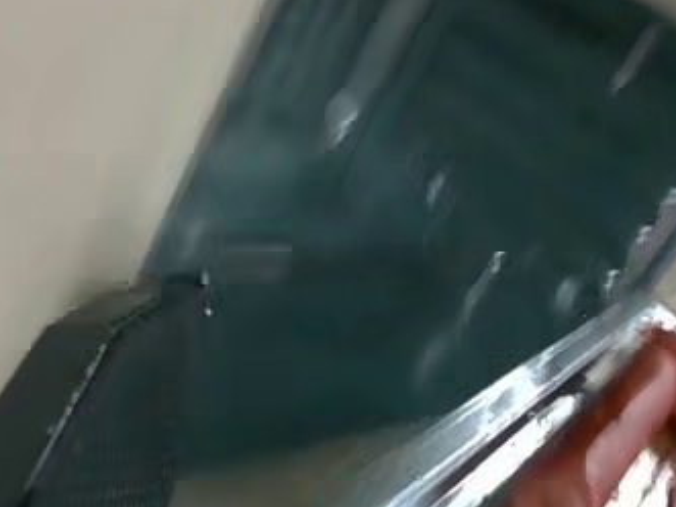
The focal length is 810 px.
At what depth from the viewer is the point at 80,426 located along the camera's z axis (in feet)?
0.226

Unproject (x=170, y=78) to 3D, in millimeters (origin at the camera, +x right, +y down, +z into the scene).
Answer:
(-20, -21, 97)

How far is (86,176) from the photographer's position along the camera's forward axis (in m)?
0.098

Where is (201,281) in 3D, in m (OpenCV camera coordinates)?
(-0.016, 0.003, 0.098)

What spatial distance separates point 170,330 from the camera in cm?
8.8

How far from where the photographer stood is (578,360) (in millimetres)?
300

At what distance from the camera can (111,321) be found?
81mm

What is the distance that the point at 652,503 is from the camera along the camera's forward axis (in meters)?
0.271

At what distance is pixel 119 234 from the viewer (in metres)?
0.104

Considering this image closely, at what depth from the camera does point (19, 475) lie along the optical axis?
63mm

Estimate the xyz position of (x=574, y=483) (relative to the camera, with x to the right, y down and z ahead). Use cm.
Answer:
(6.9, 6.7, 22.8)

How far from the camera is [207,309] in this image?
99 mm
